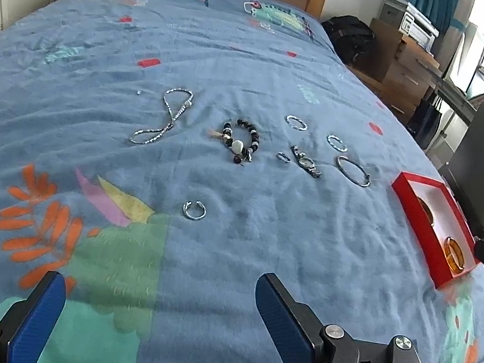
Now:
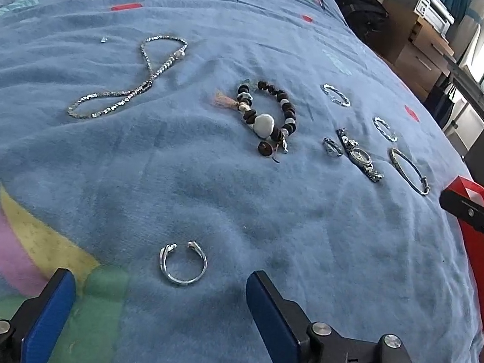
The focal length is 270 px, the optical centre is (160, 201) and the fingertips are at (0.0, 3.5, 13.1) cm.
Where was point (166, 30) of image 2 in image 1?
[178, 83]
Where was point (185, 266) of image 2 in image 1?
[195, 211]
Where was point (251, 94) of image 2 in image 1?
[232, 128]
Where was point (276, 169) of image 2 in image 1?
[243, 169]
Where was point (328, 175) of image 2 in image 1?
[277, 173]
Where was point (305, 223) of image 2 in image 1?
[259, 196]
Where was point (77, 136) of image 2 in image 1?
[139, 153]
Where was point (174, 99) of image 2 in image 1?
[186, 134]
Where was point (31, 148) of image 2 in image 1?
[115, 158]
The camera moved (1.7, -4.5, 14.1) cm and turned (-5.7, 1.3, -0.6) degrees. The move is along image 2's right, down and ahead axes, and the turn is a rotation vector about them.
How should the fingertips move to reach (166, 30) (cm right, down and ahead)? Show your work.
Match in image 1: (178, 83)
Lens distortion: too large to triangulate
Depth by eye ≈ 25.7 cm
Right of the camera ≈ 0.7 cm
Down from the camera ≈ -19.0 cm
From the fingertips = (right, down, depth) − fingertips = (0.7, -19.0, 25.7) − (0.0, 3.5, 13.1) = (0.7, -22.5, 12.6) cm
Would the fingertips close on that exact spot? no
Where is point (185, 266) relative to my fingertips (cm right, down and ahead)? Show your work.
Match in image 1: (195, 211)
Lens distortion: small
With the camera's turn undone = (195, 211) rotated by (5.7, -1.3, 0.6) degrees = (189, 184)
Disparity in y = 184 − 266 = -82 px
Pixels from centre = 184 − 201 = -17 px
Depth = (focal length × move down − pixels from centre × move ahead) ÷ disparity = (270 × (-4.5) − (-17) × 14.1) ÷ (-82) = (-1215 − (-239.7)) ÷ (-82) = -975.3 ÷ (-82) = 11.9 cm
Right of the camera = (x − centre x) × depth ÷ focal length = (185 − 160) × 11.9 ÷ 270 = 1.1 cm
Down from the camera = (y − centre y) × depth ÷ focal length = (266 − 201) × 11.9 ÷ 270 = 2.9 cm
From the fingertips = (right, down, depth) − fingertips = (1.1, 2.9, 11.9) − (0.0, 3.5, 13.1) = (1.1, -0.6, -1.2) cm
Would the fingertips close on that exact spot? yes
